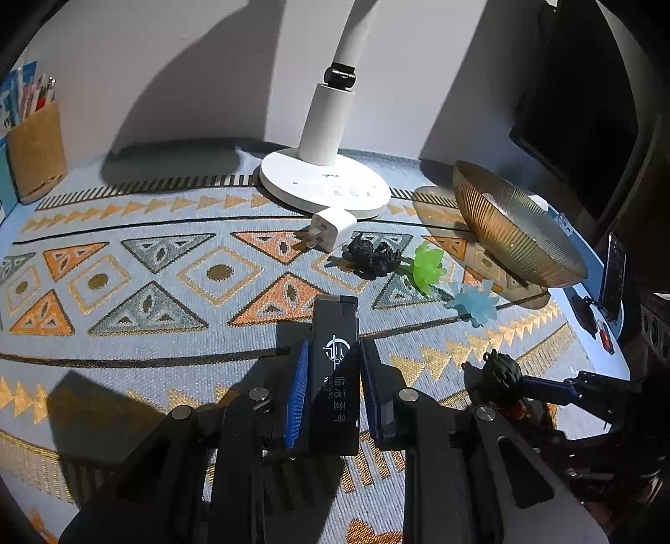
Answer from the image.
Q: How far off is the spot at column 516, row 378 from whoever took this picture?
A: ~13.6 cm
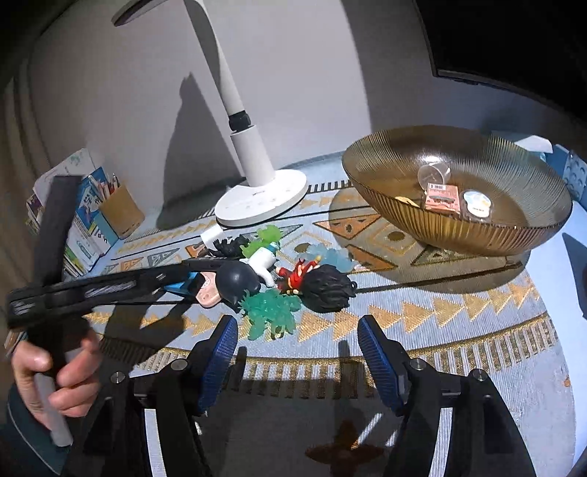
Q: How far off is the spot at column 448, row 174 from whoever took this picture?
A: ~23.7 cm
